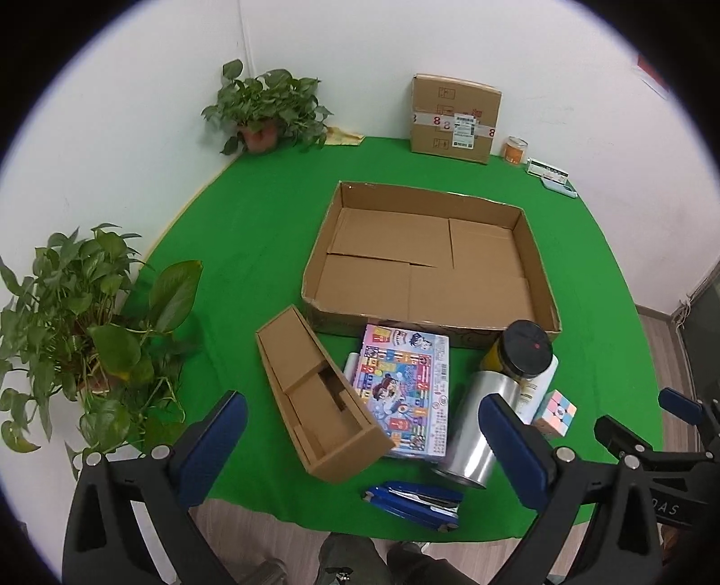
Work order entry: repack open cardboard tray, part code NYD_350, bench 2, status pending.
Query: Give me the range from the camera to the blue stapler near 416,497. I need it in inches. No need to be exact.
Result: 12
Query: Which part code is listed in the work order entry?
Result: NYD_350
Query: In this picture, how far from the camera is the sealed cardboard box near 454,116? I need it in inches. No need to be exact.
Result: 28
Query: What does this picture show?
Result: It shows a green-covered table against white walls, with open cardboard boxes, a stapler, a silver cylinder, other small items and leafy potted plants, and robot gripper parts in the foreground.
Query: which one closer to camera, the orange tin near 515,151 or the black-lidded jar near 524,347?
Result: black-lidded jar
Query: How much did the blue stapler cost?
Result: The photo can't tell me what it cost.
